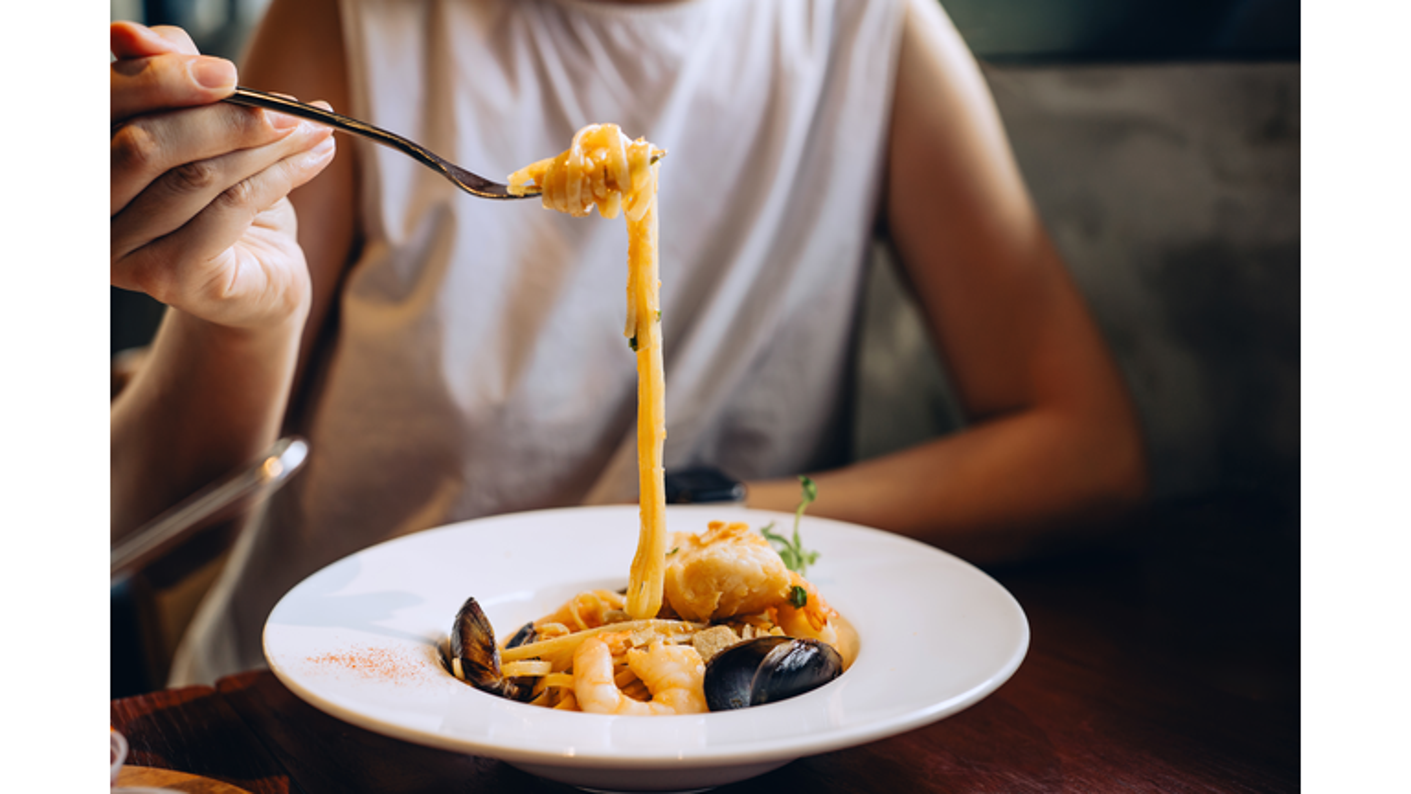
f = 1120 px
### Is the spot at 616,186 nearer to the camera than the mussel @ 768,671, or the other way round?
The mussel @ 768,671

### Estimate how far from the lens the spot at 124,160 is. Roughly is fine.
37 centimeters

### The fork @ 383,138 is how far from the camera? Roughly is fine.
41 centimeters

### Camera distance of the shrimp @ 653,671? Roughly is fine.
42 centimeters

